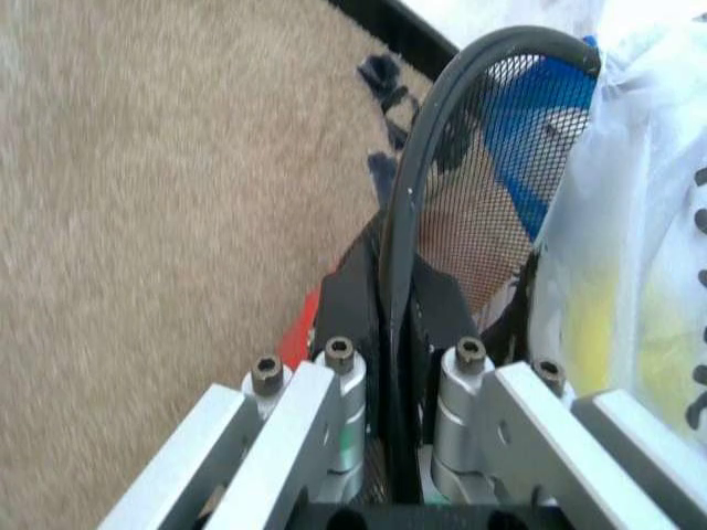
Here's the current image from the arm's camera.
What distance separates the spot at (x=346, y=83) from the spot at (x=45, y=361)? Report lengths in cm. Round it.
Answer: about 35 cm
What is the depth value of the spot at (x=295, y=223)? Report lengths in cm. Round it.
Answer: about 37 cm
What's the depth to the spot at (x=373, y=193)? Report lengths in cm. Round it.
Answer: about 41 cm
Compared to the spot at (x=262, y=460), how much farther from the lens is the spot at (x=45, y=361)? Report lengths in cm. Round it.
Answer: about 20 cm
